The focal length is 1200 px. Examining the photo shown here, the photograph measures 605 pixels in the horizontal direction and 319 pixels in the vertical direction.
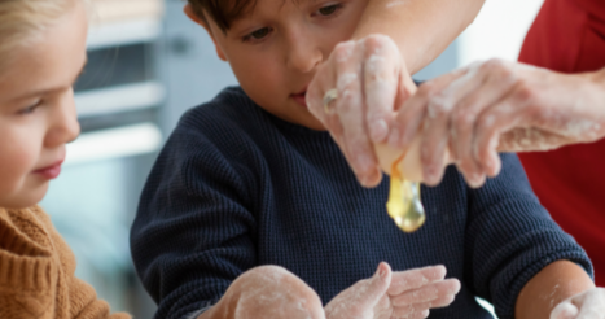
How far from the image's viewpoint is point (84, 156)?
3.11 meters

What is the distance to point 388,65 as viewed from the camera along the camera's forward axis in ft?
3.54

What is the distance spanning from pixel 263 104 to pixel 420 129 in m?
0.51

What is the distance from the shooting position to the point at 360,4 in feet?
4.76

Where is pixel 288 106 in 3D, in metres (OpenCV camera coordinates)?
(-0.02, -0.06, 1.47)

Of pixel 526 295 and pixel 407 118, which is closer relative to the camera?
pixel 407 118

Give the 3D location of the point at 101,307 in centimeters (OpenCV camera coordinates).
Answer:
(-21, 16, 127)

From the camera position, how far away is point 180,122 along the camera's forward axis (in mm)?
1571

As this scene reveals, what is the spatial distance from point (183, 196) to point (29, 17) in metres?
0.49

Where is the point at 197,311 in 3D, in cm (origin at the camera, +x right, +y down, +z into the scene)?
(-12, 17, 134)

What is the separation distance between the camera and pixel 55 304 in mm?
1165

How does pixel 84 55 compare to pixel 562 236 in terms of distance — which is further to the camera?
pixel 562 236

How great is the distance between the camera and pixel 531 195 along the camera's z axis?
154cm

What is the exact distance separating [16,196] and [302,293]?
285 mm

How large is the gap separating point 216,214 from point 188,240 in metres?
0.05

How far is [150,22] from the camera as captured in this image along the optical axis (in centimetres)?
317

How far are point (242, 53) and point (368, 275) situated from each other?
0.31m

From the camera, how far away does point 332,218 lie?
149 cm

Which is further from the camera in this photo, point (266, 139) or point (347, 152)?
point (266, 139)

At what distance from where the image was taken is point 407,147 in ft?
3.36

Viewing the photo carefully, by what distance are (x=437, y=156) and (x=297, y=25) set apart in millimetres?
443
